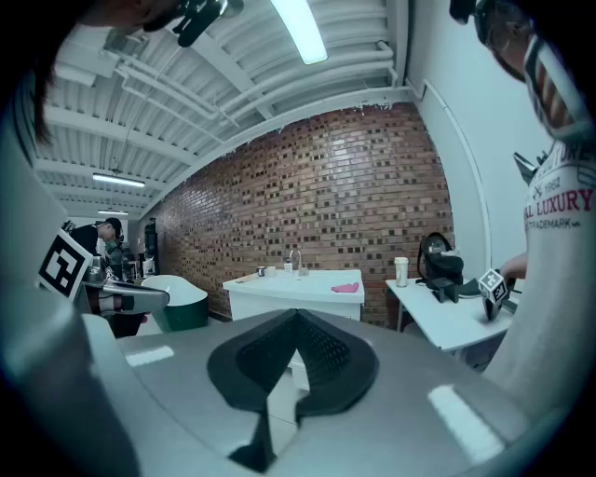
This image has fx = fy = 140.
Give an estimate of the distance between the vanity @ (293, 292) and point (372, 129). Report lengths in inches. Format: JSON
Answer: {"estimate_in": 62.8}
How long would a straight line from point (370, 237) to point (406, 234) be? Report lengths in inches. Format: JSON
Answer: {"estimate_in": 12.4}
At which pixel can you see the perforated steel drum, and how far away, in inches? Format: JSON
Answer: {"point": null, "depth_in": null}
